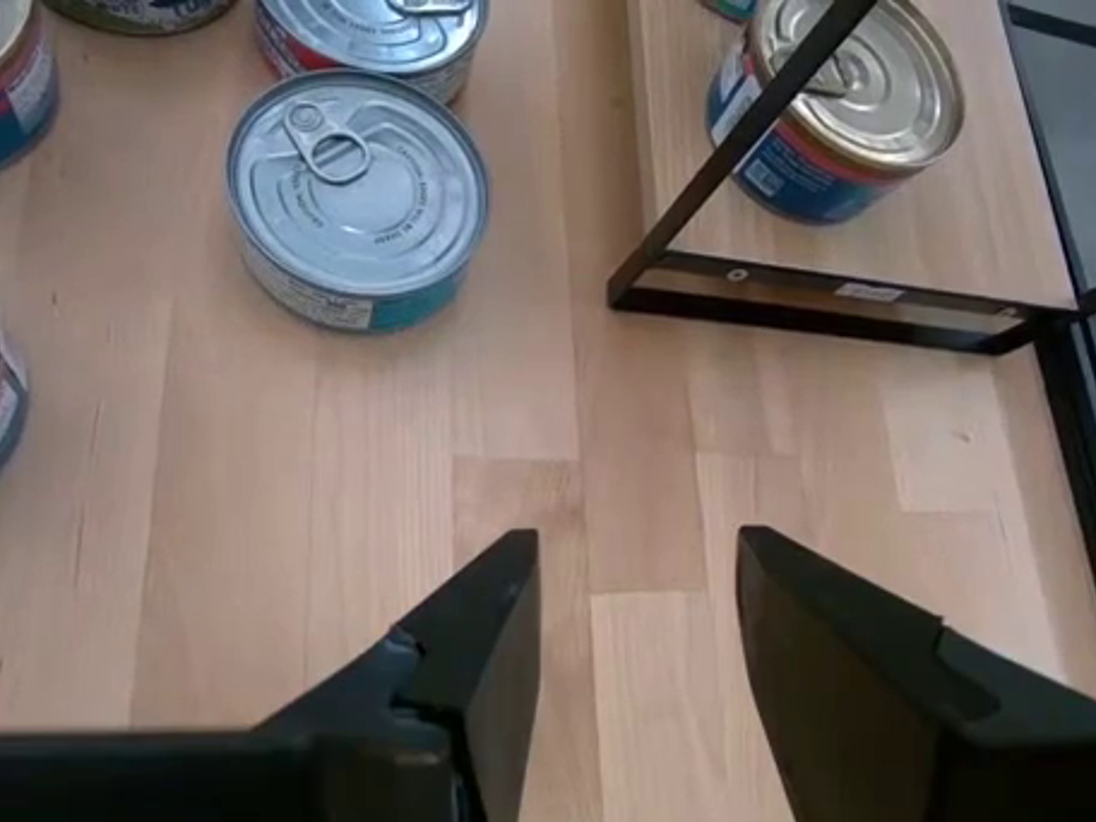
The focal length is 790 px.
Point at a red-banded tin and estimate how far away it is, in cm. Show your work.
Position in the image: (409, 39)
Edge pixels: (265, 51), (472, 51)
Apparent span = 472 - 265 = 207 px
Real span ~ 7.5 cm
Distance = focal length * real span / apparent span = 790 * 7.5 / 207 = 28.6 cm
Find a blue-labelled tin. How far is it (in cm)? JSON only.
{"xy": [868, 123], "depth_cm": 26.6}
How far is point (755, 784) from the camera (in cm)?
27.0
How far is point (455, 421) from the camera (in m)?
0.277
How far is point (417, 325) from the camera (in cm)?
28.3
